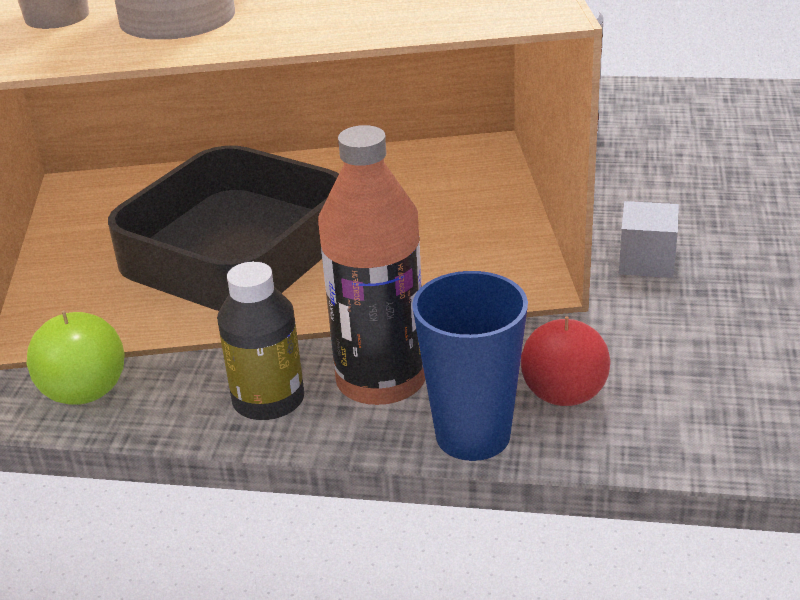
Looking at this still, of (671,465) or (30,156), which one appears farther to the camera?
(30,156)

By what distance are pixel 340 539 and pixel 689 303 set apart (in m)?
0.946

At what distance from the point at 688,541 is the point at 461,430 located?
1.038 metres

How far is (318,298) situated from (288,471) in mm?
185

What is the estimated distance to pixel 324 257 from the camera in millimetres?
784

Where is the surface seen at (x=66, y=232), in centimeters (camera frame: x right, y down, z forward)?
(-29.5, -6.0, 103.9)

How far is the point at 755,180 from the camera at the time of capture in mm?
1059

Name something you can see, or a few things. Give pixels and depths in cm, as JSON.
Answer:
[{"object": "bottle", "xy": [371, 274], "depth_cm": 76.8}]

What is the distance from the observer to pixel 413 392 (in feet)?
2.751

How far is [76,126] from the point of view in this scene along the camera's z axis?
110.6 cm

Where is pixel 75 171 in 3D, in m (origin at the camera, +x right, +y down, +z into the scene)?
(-0.312, -0.124, 1.132)

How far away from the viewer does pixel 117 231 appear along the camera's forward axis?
3.109 ft

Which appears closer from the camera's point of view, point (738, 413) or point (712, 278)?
point (738, 413)

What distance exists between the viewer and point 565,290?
0.926 meters

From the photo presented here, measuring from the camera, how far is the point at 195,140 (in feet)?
3.693

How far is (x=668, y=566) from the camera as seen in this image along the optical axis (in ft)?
5.439

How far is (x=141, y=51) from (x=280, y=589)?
104.5 cm

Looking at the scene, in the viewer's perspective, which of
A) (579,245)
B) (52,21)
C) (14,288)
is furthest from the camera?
(14,288)
